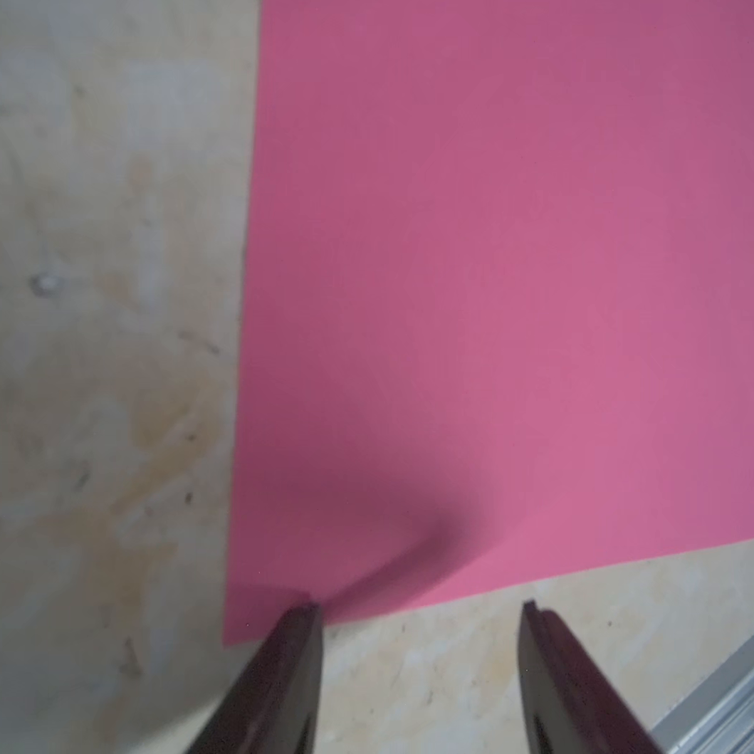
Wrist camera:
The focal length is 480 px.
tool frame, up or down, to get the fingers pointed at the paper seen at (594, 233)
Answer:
up
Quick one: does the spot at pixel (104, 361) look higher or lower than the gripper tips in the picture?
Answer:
higher
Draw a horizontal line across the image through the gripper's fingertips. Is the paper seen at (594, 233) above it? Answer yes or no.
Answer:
yes
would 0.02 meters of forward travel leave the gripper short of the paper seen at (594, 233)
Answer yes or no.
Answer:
yes
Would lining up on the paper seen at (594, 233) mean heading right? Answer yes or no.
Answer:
yes
